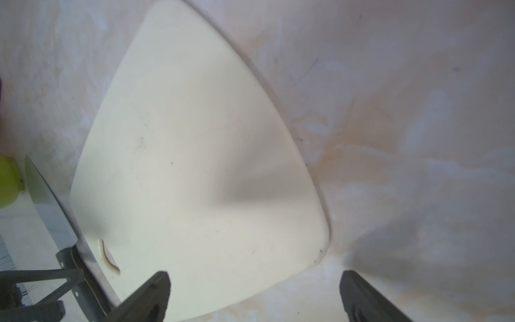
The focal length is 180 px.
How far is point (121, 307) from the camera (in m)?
0.066
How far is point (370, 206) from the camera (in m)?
0.090
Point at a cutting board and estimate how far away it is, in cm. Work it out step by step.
Position in the image: (194, 196)
Opposite edges: (121, 61), (246, 298)
Span in pixels = sqrt((246 - 121)^2 + (298 - 61)^2) = 268 px
True span ≈ 19.9 cm
Depth = focal length * true span / span in pixels = 180 * 19.9 / 268 = 13.4 cm
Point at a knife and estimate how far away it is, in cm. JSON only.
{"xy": [92, 300], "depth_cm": 25.0}
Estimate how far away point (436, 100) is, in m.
0.071
